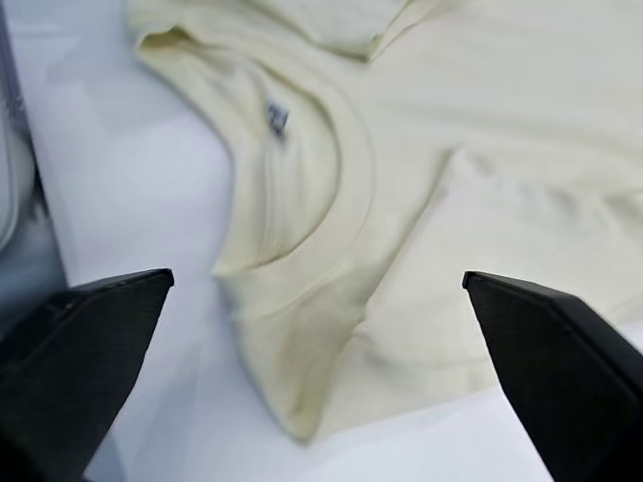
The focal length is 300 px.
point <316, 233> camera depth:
15.8 cm
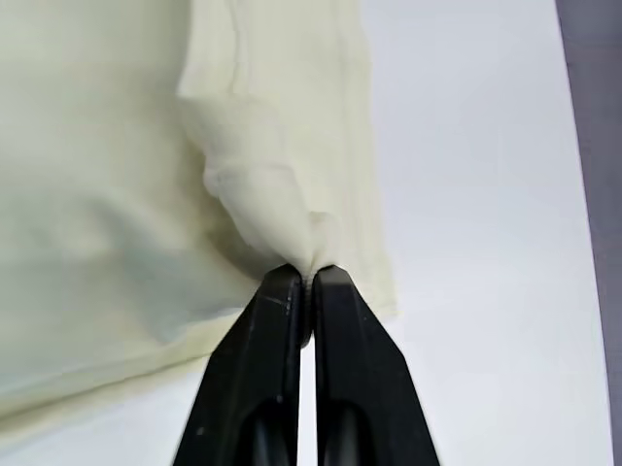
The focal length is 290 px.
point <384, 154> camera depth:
19.3 cm
